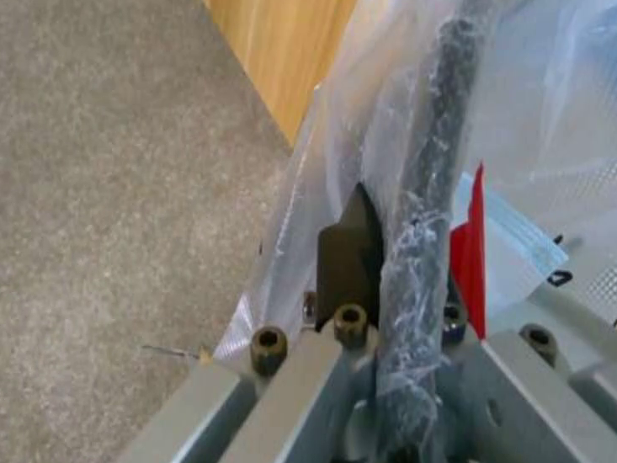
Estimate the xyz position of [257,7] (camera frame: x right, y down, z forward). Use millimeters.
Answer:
(-58, -196, 478)

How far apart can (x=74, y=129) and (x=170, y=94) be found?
0.348 ft

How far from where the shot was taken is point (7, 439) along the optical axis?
33.5 centimetres

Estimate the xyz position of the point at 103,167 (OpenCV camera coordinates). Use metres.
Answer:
(-0.214, -0.050, 0.439)

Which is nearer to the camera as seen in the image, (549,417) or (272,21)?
(549,417)

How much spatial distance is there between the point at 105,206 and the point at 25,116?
113mm

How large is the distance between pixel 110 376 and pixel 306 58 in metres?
0.301

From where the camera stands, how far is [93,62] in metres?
0.483

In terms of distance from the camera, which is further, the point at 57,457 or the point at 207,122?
the point at 207,122

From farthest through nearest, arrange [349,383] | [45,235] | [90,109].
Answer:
[90,109] → [45,235] → [349,383]

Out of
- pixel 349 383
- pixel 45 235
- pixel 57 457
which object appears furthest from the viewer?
pixel 45 235

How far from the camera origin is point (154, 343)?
39.2cm

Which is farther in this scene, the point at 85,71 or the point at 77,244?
the point at 85,71

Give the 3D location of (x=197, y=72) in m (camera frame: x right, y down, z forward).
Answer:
(-0.139, -0.150, 0.520)

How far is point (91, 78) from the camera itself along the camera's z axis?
1.556 feet

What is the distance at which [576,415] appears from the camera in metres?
0.069

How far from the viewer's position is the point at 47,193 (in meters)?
0.414

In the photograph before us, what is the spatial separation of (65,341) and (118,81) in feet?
0.759

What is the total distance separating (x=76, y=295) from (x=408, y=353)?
381mm

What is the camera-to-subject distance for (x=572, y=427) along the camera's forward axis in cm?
6.7

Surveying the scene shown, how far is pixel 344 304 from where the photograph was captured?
10.7 cm

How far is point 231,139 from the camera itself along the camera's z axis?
499 mm
